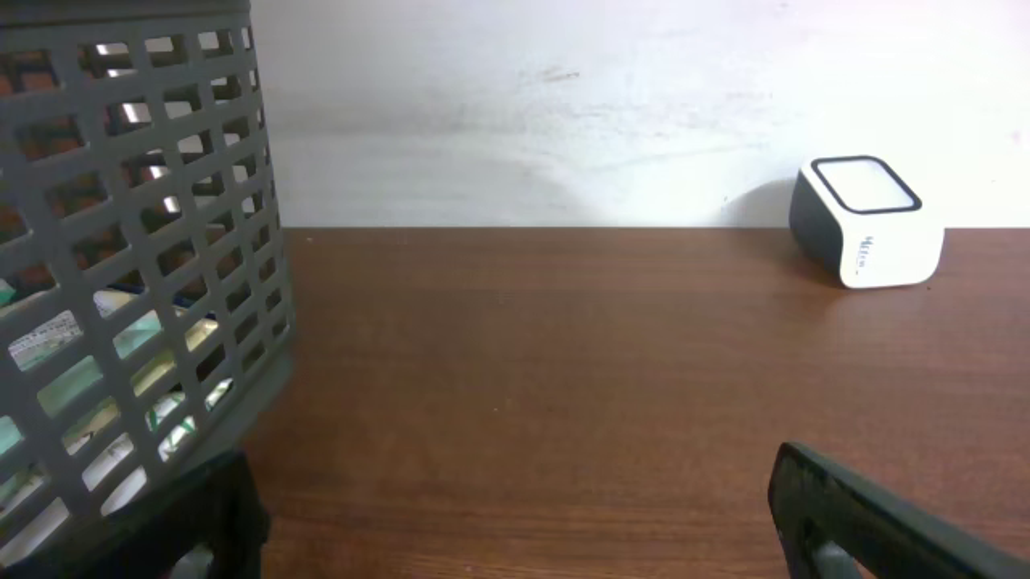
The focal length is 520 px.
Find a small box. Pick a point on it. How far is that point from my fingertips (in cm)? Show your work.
Where the fingertips would meet: pixel (511, 475), depth: about 9.5 cm
Small box: pixel (866, 230), depth: about 45.0 cm
Forward = object depth - fingertip depth = 45.0 - 9.5 = 35.5 cm
Right of the fingertips: about 30.5 cm
Down from the fingertips: about -8.6 cm
Distance = sqrt(forward^2 + right^2 + down^2) = sqrt(35.5^2 + 30.5^2 + (-8.6)^2) = 47.6 cm
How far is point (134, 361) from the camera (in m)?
0.248
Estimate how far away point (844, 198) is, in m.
0.475
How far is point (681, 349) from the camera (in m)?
0.413
